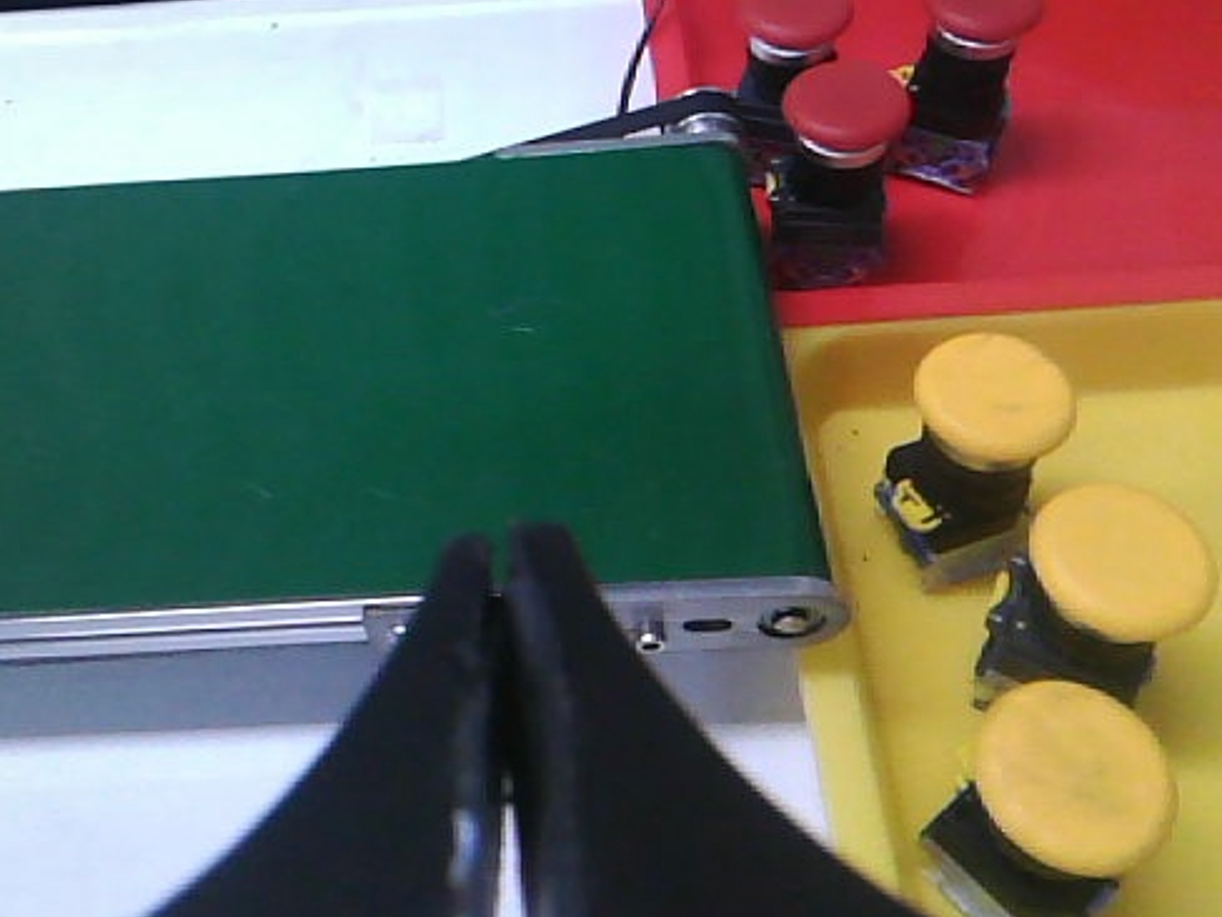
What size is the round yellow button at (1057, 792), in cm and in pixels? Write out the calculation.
Actual size ≈ 3.7 cm
Edges: (1010, 840), (1136, 714)
Apparent size = √((1136 - 1010)² + (840 - 714)²) = 178 px
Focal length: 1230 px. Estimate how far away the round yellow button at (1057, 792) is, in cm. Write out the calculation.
Depth = focal length × actual size / apparent size = 1230 × 3.7 / 178 = 25.6 cm
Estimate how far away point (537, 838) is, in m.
0.077
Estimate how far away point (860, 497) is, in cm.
37.7
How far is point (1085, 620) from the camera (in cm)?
27.2
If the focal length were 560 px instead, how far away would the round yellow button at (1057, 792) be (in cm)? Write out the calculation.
Depth = focal length × actual size / apparent size = 560 × 3.7 / 178 = 11.6 cm
